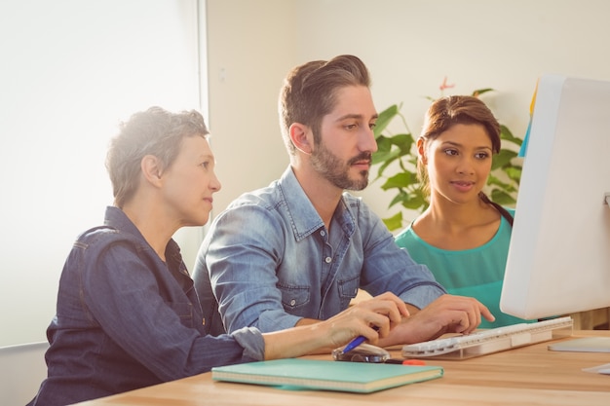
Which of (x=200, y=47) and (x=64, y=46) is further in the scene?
(x=200, y=47)

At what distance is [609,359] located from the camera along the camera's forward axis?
4.67 ft

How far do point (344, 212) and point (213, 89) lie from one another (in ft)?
6.42

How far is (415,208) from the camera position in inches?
157

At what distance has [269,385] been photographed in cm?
119

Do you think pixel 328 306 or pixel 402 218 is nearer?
pixel 328 306

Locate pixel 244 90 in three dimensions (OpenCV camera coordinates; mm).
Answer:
(-302, -561, 4172)

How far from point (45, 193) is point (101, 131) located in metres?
0.38

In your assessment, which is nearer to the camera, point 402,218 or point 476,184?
point 476,184

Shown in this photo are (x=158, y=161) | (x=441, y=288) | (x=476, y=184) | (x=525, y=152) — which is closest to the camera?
(x=525, y=152)

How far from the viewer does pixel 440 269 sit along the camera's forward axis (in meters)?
2.58

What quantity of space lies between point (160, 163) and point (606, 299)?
90 cm

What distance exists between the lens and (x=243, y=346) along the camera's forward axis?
143 centimetres

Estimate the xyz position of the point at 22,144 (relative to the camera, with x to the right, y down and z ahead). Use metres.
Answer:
(-0.98, -0.20, 2.93)

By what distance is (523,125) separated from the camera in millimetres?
4027

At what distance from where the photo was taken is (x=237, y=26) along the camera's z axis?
4.16 m

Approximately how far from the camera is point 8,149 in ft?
9.41

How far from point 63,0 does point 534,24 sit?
2.18m

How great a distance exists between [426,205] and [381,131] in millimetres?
450

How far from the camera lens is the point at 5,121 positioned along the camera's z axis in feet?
9.41

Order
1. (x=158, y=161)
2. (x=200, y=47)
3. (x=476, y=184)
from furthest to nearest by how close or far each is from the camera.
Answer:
(x=200, y=47), (x=476, y=184), (x=158, y=161)

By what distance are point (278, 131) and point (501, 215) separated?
6.31 ft

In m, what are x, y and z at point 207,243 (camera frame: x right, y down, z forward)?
(-0.24, 0.10, 2.03)
